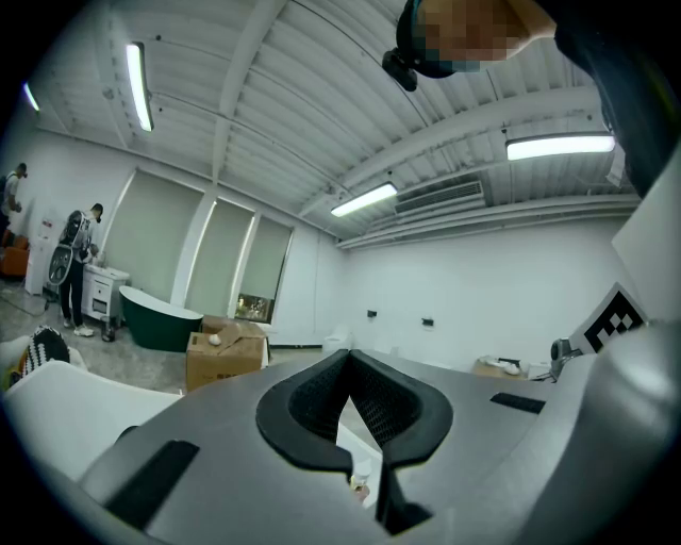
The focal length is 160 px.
Comparing how far pixel column 252, row 314 and pixel column 452, row 281 are from the camera, the nearer is pixel column 452, row 281.
Between pixel column 447, row 363 and pixel column 410, row 284, the distance is 1.37m.
From pixel column 203, row 327 to pixel column 404, row 313 it is 2.97m.
Measured in 3D, the distance from pixel column 452, row 281 to pixel column 295, row 216 is 3.20m.
Pixel column 447, row 363 sits 1.85m from the camera.
The estimated depth of pixel column 404, row 313 from the camera is 2.58m.
Of pixel column 203, row 327 and pixel column 295, row 216, the camera is closer to pixel column 203, row 327.
